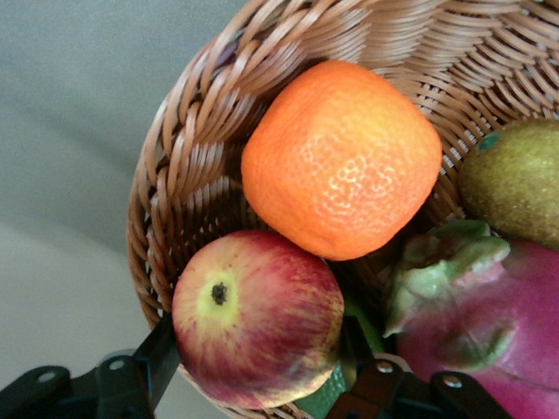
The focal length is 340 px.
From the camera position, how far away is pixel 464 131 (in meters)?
0.18

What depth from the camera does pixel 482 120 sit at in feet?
0.57

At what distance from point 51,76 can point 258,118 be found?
11.3cm

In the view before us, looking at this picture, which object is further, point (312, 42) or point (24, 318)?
point (24, 318)

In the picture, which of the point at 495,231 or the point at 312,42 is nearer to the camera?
the point at 312,42

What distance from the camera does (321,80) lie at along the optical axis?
11.3 cm

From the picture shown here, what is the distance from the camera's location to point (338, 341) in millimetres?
132

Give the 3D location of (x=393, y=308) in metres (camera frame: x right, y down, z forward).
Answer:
(0.050, 0.043, 0.153)

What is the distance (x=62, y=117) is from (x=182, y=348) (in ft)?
0.45

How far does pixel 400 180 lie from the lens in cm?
11.4

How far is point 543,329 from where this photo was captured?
0.12 metres

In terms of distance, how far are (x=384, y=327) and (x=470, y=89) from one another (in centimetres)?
12.3

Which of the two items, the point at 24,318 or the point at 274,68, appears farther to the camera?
the point at 24,318

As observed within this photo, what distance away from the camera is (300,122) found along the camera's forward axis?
0.368ft

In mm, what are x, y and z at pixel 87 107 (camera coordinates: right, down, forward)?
(-101, -55, 175)

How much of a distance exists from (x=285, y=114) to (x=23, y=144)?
0.15 meters

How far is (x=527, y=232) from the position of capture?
0.15 metres
